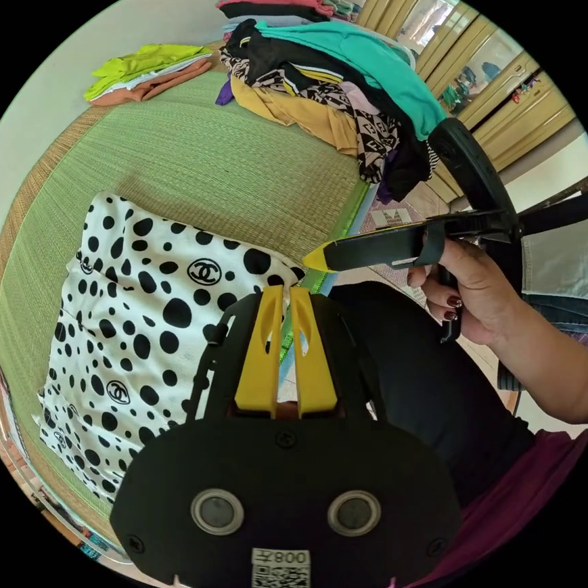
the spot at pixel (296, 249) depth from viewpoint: 11 inches
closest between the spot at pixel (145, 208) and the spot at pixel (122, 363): the spot at pixel (122, 363)
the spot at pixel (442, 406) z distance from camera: 8 inches
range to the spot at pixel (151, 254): 8 inches
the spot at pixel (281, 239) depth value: 11 inches
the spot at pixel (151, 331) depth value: 8 inches
